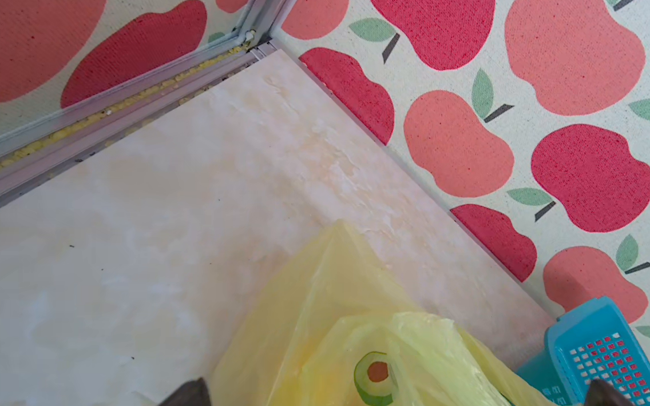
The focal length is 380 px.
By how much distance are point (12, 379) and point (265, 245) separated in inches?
7.34

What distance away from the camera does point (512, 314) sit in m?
0.556

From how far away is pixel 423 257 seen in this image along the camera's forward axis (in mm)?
512

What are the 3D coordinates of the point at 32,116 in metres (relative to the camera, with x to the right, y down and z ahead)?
(-0.248, -0.073, 0.385)

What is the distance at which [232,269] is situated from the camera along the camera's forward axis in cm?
36.8

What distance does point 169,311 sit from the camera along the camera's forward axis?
326 mm

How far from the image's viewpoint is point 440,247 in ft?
1.770

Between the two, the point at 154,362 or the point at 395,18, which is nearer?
the point at 154,362

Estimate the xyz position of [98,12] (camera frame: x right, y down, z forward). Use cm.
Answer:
(-17.8, -14.6, 34.4)

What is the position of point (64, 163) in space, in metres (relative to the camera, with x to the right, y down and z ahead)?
(-0.199, -0.031, 0.346)

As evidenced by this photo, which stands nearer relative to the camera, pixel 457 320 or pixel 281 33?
pixel 457 320

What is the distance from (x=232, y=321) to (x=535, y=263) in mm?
517

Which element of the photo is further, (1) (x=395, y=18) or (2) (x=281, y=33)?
(2) (x=281, y=33)

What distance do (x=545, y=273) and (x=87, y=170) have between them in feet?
2.130

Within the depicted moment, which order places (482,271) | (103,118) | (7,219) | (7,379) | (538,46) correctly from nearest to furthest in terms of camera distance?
(7,379) → (7,219) → (103,118) → (538,46) → (482,271)

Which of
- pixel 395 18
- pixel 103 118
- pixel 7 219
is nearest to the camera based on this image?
pixel 7 219

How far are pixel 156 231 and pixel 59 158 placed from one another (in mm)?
91

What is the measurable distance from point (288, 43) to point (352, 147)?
193 mm

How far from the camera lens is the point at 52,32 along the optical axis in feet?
1.061

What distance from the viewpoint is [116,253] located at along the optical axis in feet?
1.076

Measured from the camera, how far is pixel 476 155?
22.14 inches

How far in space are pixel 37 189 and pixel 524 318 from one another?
1.975ft

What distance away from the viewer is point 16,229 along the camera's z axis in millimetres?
305
